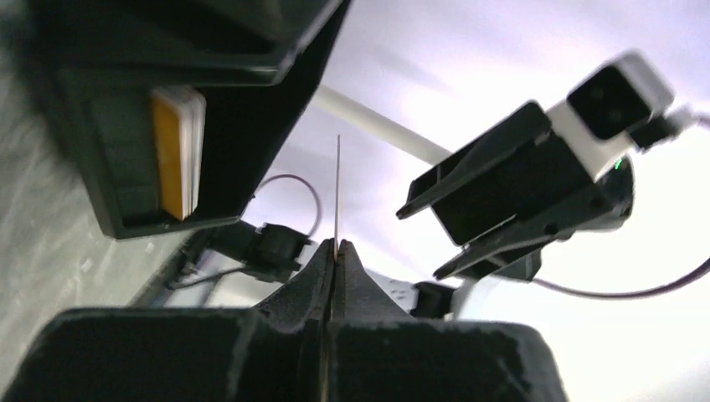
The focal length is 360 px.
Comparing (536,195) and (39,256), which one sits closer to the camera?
(39,256)

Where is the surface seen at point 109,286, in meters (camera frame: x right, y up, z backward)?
(-0.202, -0.069, -0.295)

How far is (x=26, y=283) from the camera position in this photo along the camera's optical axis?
0.606 ft

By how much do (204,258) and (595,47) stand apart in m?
0.749

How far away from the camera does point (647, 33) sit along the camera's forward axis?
1.976 feet

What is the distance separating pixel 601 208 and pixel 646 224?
0.700 meters

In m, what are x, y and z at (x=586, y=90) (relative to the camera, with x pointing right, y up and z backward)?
(0.149, 0.072, -0.230)

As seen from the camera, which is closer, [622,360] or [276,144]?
[276,144]

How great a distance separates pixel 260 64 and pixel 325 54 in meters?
0.157

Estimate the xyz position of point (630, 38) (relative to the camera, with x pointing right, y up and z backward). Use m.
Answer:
(0.470, 0.281, -0.608)

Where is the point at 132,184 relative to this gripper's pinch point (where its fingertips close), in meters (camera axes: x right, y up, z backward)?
(-0.090, 0.026, -0.007)

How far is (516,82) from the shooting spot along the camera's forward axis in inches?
26.23

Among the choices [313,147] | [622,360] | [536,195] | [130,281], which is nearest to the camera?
[536,195]

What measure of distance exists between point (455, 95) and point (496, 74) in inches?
3.18

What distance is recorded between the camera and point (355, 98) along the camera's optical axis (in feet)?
2.362

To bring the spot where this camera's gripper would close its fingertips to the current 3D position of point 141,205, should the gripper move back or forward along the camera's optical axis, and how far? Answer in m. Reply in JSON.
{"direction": "forward", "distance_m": 0.022}

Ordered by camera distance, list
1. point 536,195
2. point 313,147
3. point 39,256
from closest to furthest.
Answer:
1. point 39,256
2. point 536,195
3. point 313,147

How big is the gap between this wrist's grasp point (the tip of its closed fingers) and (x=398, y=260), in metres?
0.769

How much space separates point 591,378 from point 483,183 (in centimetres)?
111.5

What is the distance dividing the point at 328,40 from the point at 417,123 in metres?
0.497

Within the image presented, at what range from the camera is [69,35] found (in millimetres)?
106

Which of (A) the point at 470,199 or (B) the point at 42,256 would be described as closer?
(B) the point at 42,256

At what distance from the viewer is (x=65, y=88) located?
0.337 ft

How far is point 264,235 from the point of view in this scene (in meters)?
0.562

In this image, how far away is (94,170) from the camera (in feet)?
0.444

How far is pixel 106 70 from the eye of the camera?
103 millimetres

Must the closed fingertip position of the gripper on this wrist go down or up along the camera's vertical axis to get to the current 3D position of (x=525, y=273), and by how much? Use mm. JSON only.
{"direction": "down", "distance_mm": 53}
